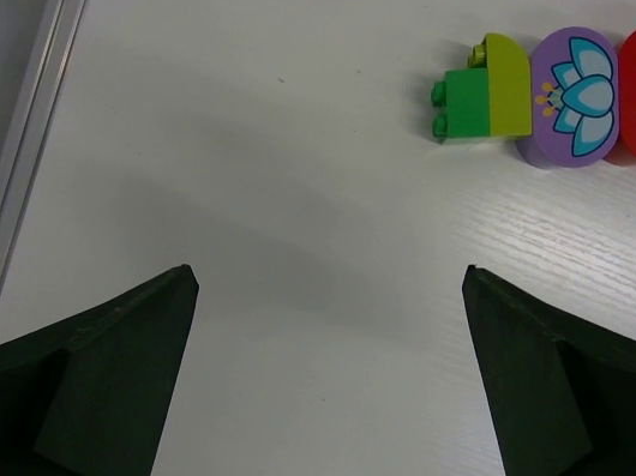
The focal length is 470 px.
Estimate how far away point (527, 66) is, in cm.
21.1
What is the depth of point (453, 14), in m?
0.244
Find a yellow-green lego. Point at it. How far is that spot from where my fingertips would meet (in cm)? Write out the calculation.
Where the fingertips would meet: pixel (327, 276), depth ≈ 14.9 cm
Yellow-green lego: pixel (505, 60), depth ≈ 21.2 cm
Forward = object depth - fingertip depth = 21.2 - 14.9 = 6.3 cm
Right of the fingertips ≈ 7.8 cm
Down from the fingertips ≈ -9.0 cm
Straight-line distance = sqrt(forward^2 + right^2 + down^2) = sqrt(6.3^2 + 7.8^2 + (-9.0)^2) = 13.5 cm
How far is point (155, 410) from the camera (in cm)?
11.9
